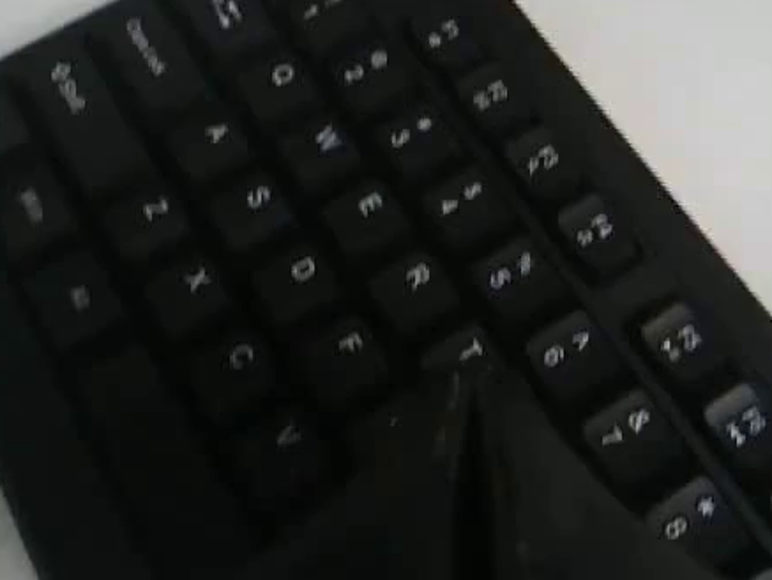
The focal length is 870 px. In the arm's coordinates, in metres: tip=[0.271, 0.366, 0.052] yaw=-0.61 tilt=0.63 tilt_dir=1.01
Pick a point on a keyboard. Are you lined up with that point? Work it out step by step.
Keyboard: pixel (304, 181)
Spot straight below the gripper: (468, 481)
Gap right in the image ≈ -0.035 m
Gap up in the image ≈ 0.059 m
Image right, in the arm's axes = (cos(yaw), sin(yaw)) = (cos(-0.61), sin(-0.61)) = (0.820, -0.573)
Image up, in the arm's axes = (-sin(yaw), cos(yaw)) = (0.573, 0.820)
Move = gap right × image right + gap up × image up = -0.035 × (0.820, -0.573) + 0.059 × (0.573, 0.820) = (0.005, 0.068) m
Goal = tip + move = (0.271, 0.366) + (0.005, 0.068) = (0.276, 0.434) m
Distance to move = √(0.005² + 0.068²) = 0.068 m
Lined up (within 0.02 m)? 0.068 ≥ 0.02, so no
